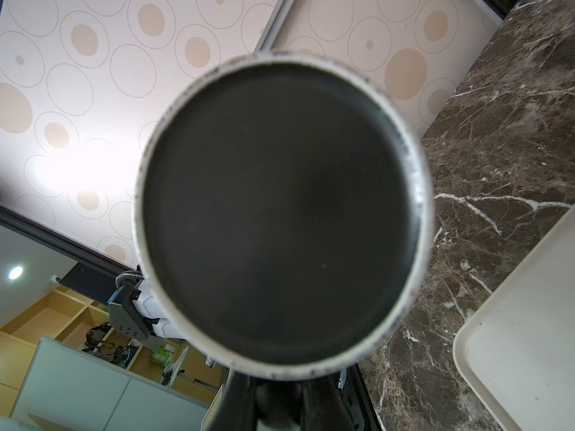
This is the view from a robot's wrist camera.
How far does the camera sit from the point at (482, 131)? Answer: Around 42.9 centimetres
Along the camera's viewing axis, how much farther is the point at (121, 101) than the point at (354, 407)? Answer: Around 18.9 centimetres
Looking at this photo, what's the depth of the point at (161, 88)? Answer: Around 56.3 centimetres
